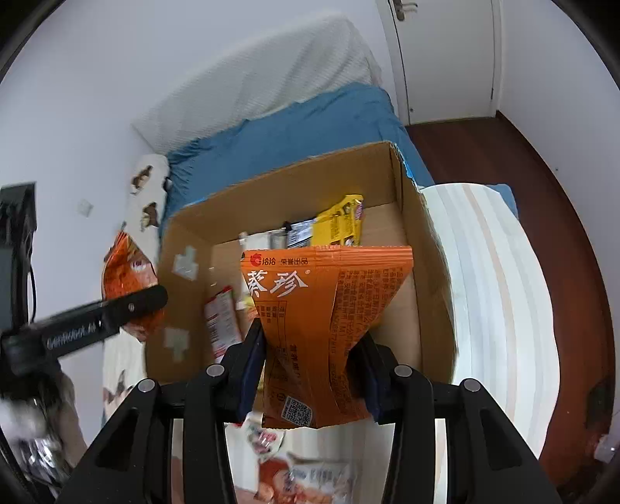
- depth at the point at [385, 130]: 82.2 cm.
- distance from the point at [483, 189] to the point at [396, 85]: 144.7 cm.
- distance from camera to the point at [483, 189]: 27.7 cm.
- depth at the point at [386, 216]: 30.3 cm.
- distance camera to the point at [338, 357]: 8.9 cm.
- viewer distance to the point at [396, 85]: 117.9 cm.
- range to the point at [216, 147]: 123.5 cm.
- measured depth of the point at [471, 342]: 20.6 cm.
